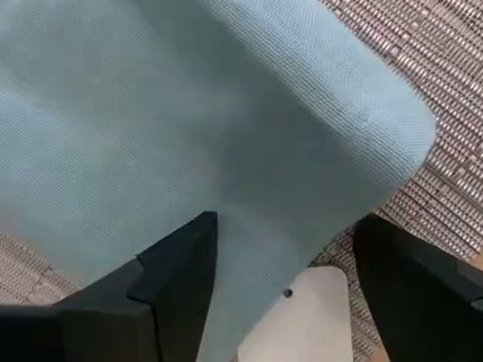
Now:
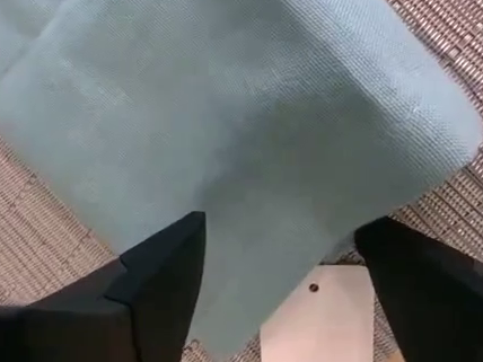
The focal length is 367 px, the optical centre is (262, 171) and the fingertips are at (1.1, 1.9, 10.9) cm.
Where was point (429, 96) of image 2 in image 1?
[382, 100]
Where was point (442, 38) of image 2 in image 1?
[383, 39]
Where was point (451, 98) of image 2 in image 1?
[403, 99]
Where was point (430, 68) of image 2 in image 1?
[378, 72]
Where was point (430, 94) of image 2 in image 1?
[382, 98]
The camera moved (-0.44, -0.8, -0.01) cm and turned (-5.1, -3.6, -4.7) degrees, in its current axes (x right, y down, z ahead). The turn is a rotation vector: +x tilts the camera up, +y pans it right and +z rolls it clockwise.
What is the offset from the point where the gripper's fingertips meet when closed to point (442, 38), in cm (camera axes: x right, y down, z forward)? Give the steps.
In image 1: (383, 39)
Lens distortion: small
Without the rotation = (383, 39) rotated by (5.1, 3.6, 4.7) degrees = (427, 9)
Parallax in y = 9 - 38 = -29 px
Pixels from centre = 9 - 171 = -162 px
Depth = (focal length · move down - pixels from centre · move ahead) / parallax = (367 · (-0.8) - (-162) · (-0.01)) / (-29) = (-293.6 - 1.62) / (-29) = -295.22 / (-29) = 10.2 cm
Right of the camera = (x - centre x) · depth / focal length = (442 - 262) · 10.2 / 367 = 5.0 cm
Down from the camera = (y - centre y) · depth / focal length = (38 - 171) · 10.2 / 367 = -3.7 cm
Offset = (right, down, depth) - fingertips = (5.0, -3.7, 10.2) - (1.1, 1.9, 10.9) = (3.9, -5.6, -0.7) cm
Between the fingers? no
